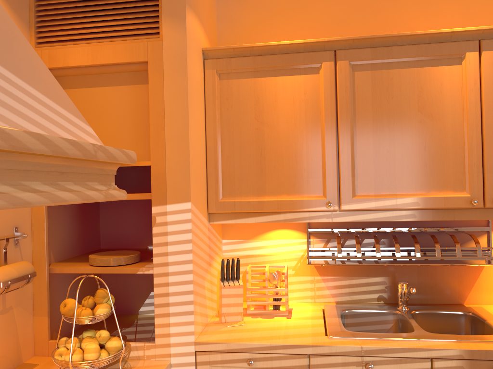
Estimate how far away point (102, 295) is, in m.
1.591
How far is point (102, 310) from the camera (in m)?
1.575
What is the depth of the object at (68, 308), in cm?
157.4
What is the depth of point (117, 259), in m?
1.904
